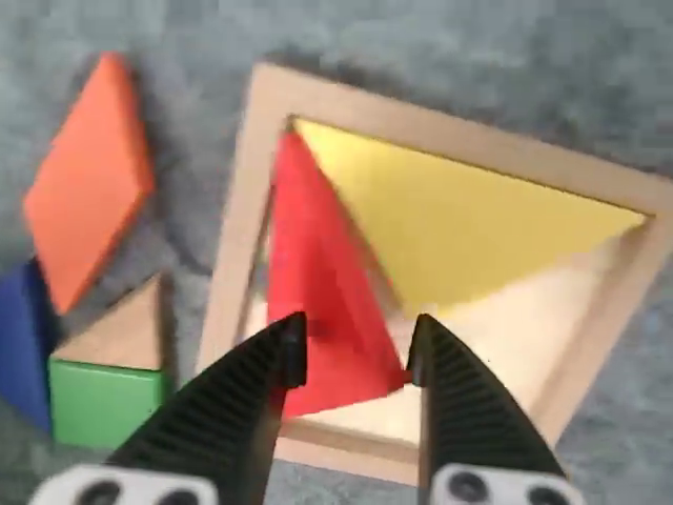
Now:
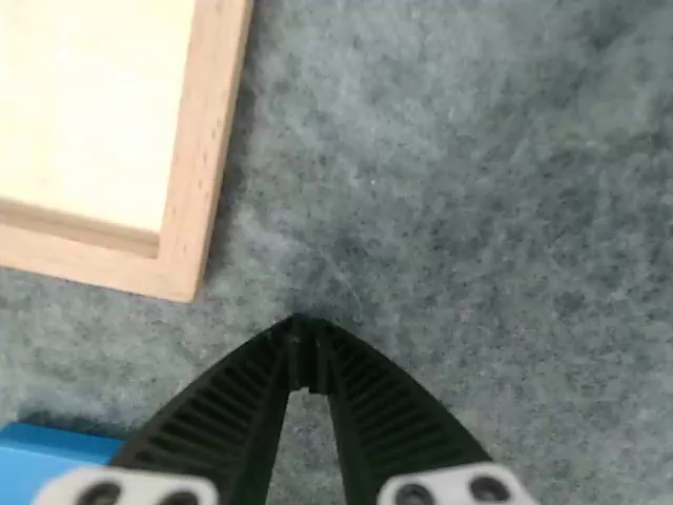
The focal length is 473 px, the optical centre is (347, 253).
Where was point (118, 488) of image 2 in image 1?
on the gripper
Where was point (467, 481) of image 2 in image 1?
on the gripper
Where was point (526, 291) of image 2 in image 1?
out of view
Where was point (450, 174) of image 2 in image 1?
out of view
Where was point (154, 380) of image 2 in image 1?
out of view
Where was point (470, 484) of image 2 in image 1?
on the gripper
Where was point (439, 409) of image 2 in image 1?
on the gripper
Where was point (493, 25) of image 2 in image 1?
out of view
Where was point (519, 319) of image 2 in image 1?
out of view
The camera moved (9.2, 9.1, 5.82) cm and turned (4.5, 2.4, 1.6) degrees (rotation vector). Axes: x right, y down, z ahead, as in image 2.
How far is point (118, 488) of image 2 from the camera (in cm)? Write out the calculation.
Match in image 1: it moves with the camera, so can't triangulate
Depth by eye ≈ 7.2 cm
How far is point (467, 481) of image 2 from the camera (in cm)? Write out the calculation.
Match in image 1: it moves with the camera, so can't triangulate
Depth by eye ≈ 7.3 cm
